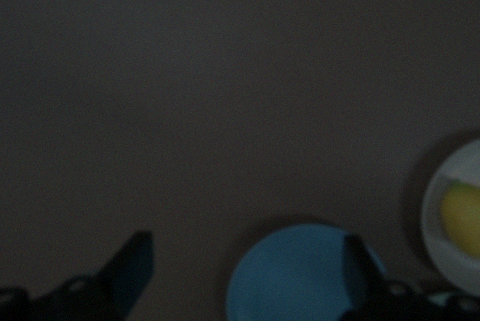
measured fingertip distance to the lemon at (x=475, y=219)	11.9 inches
